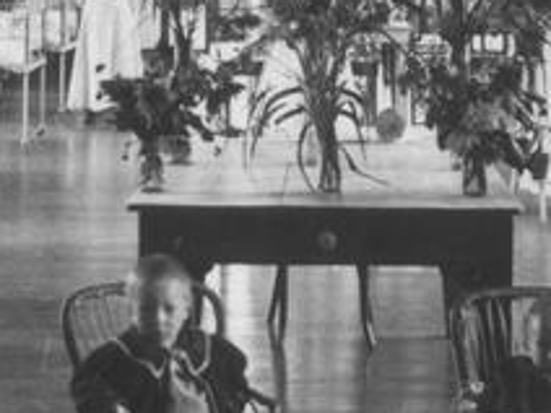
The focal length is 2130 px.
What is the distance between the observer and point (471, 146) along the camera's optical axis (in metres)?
5.95

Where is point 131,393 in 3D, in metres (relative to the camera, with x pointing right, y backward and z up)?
(-0.31, -4.65, -0.40)

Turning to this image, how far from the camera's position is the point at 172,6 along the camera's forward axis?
6.21m

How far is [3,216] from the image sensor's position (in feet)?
37.6

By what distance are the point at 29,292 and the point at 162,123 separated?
2.90m

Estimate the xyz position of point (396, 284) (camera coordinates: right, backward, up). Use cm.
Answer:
(52, -921, -34)

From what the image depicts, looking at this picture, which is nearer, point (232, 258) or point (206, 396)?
point (206, 396)

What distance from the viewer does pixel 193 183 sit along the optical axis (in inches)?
254

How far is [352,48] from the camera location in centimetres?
626

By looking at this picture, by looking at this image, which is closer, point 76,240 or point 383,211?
point 383,211

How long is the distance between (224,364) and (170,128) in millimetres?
1648

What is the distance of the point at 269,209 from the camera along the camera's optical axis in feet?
19.6

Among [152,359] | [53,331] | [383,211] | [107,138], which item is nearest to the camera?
[152,359]

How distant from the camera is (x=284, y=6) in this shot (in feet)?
20.0

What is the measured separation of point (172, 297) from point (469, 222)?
146 centimetres

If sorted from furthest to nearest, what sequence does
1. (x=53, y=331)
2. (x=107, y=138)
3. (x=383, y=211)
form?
1. (x=107, y=138)
2. (x=53, y=331)
3. (x=383, y=211)

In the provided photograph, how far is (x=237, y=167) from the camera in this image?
22.4ft

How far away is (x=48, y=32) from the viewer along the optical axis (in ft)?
62.3

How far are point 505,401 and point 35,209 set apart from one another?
7.47 m

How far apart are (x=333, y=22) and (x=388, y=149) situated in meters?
1.26

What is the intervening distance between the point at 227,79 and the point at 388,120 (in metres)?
0.67

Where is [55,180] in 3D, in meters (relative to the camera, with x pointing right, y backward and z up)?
(-1.34, -13.17, 0.16)
